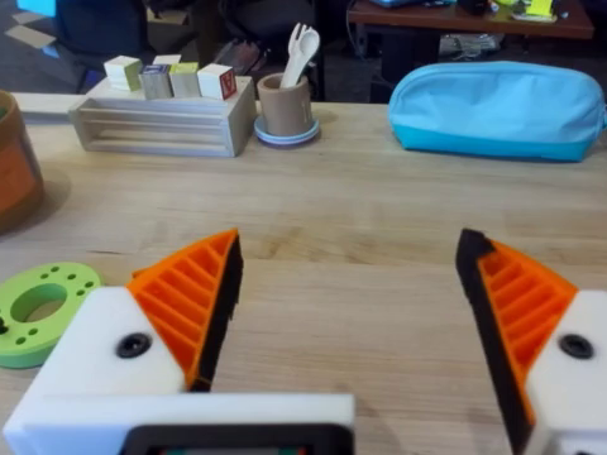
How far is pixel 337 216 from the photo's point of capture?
449mm

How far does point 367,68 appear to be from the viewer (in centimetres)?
299.1

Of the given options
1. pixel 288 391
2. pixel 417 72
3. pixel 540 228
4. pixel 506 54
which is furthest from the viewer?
pixel 506 54

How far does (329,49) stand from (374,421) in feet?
10.82

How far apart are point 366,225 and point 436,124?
0.539 feet

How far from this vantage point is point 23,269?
418 millimetres

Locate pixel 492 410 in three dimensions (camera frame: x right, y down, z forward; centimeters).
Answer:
(12.2, 11.8, 29.1)

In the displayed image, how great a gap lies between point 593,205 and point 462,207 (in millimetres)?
133

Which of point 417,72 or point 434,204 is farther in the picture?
point 417,72

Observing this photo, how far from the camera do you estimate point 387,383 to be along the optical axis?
0.31 m

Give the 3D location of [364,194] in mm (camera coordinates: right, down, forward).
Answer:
(64, -35, 476)

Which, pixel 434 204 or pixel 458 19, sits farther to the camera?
pixel 458 19

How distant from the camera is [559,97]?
0.47 meters

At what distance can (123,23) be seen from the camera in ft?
6.16

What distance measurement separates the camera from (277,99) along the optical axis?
20.62 inches

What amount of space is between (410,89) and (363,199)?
0.15 meters

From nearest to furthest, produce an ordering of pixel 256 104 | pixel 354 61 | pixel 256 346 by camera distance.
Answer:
pixel 256 346
pixel 256 104
pixel 354 61

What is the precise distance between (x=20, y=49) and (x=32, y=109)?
341.5 centimetres

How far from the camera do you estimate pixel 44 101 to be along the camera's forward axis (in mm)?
682

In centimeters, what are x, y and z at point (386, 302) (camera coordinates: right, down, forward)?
(6.6, 6.0, 36.4)

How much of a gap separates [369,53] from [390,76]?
179.2 centimetres

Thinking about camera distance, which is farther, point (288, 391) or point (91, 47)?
point (91, 47)

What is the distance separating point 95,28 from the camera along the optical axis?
6.233 feet
